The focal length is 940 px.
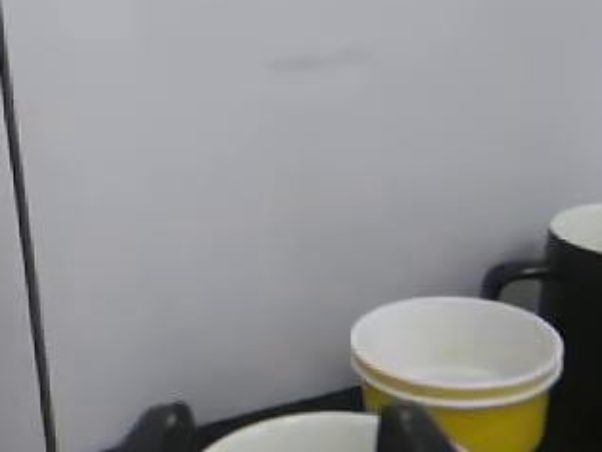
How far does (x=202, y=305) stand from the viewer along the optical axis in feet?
1.499

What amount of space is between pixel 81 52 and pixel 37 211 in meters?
0.072

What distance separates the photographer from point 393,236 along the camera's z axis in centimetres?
49.9

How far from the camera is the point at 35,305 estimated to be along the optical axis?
16.48 inches

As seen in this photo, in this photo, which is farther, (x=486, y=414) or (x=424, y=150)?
(x=424, y=150)

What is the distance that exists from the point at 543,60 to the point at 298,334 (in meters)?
0.199

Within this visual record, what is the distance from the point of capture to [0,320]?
41.2 centimetres

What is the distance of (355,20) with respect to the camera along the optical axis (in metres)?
0.460

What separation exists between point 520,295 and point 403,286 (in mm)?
63

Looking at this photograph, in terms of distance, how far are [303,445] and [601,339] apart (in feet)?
0.626

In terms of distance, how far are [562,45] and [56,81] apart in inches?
10.89

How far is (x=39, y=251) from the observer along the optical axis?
1.357ft

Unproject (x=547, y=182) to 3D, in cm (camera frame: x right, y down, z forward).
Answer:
(13.8, -2.4, 53.7)

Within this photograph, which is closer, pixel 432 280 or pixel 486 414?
pixel 486 414

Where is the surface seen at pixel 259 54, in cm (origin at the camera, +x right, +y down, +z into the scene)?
(-1.9, -8.1, 44.1)

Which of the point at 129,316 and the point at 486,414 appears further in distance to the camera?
the point at 129,316

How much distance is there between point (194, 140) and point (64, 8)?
83mm

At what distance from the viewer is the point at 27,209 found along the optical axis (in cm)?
40.7

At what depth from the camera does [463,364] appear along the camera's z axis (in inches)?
15.29

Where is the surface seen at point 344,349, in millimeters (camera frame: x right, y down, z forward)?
(23, 65, 500)

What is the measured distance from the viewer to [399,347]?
38.7cm
